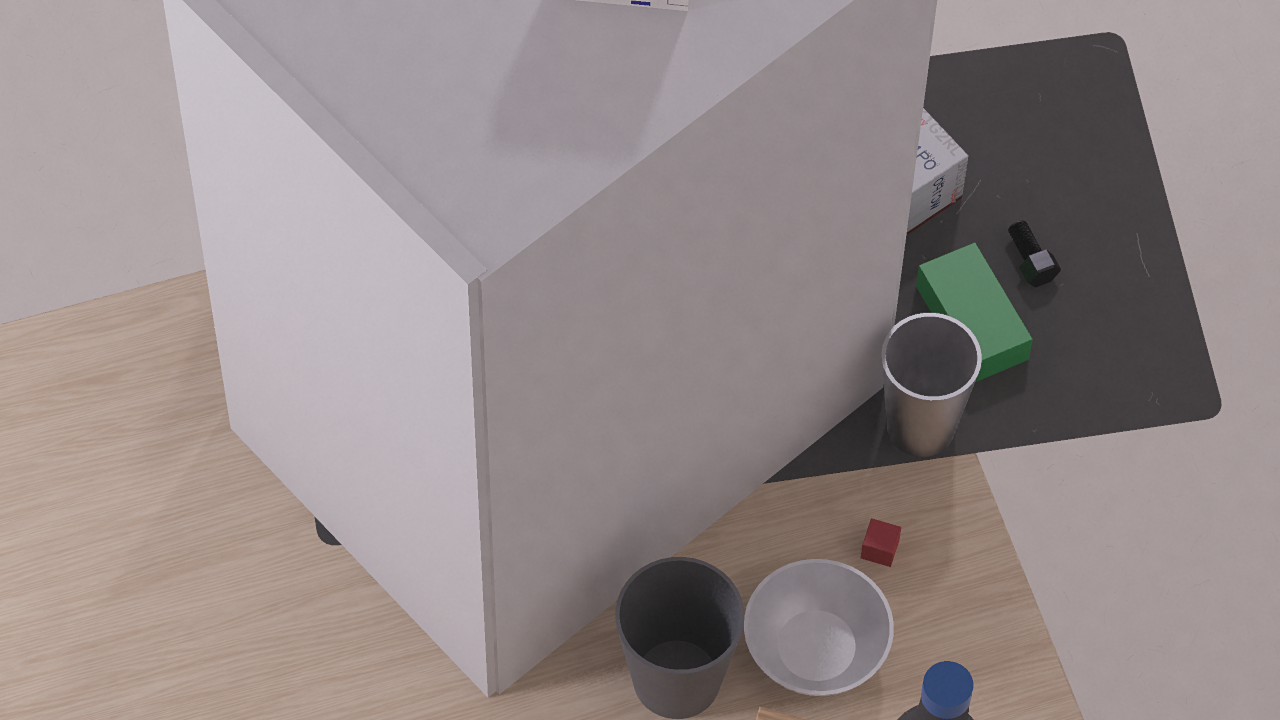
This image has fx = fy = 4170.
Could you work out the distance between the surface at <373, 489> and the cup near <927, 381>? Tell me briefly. Taking depth into account, the surface at <373, 489> and the cup near <927, 381> are 45 cm apart.
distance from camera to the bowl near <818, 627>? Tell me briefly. The estimated depth of the bowl near <818, 627> from the camera is 303 cm.
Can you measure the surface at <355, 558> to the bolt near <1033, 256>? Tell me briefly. The real-world distance between the surface at <355, 558> and the bolt near <1033, 256> is approximately 56 cm.
